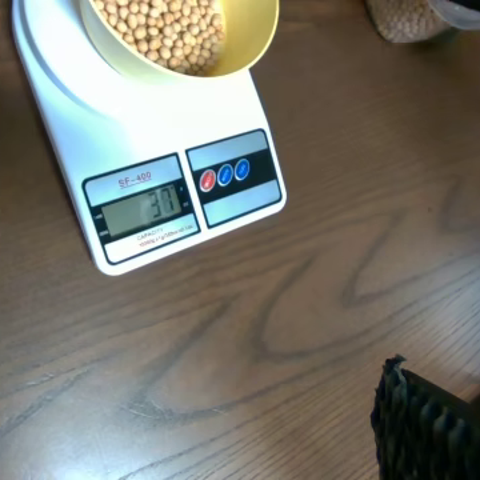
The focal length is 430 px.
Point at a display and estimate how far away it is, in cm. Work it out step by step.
Position in the image: (132, 214)
Edges: (106, 223), (178, 197)
Span in the image = √((178 − 106)² + (223 − 197)²) = 77 px
Actual span ≈ 5.1 cm
Depth = focal length × actual span ÷ span in the image = 430 × 5.1 ÷ 77 = 28.5 cm
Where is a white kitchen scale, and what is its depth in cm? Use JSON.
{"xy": [164, 148], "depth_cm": 28.3}
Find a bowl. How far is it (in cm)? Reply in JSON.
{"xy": [247, 32], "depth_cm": 26.6}
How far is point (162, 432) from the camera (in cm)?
28.4
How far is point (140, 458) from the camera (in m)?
0.28
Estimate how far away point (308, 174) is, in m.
0.35
